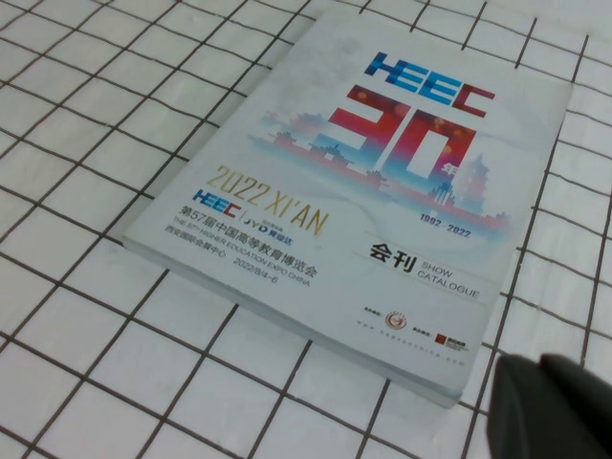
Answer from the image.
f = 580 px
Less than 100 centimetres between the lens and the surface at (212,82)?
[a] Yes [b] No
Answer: [a]
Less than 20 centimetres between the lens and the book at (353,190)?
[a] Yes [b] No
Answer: [b]
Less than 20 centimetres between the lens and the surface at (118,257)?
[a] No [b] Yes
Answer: [a]
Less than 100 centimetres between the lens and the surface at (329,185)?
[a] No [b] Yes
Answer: [b]
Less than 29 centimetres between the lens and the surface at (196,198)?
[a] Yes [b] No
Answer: [b]
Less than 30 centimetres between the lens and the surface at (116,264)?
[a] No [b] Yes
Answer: [a]
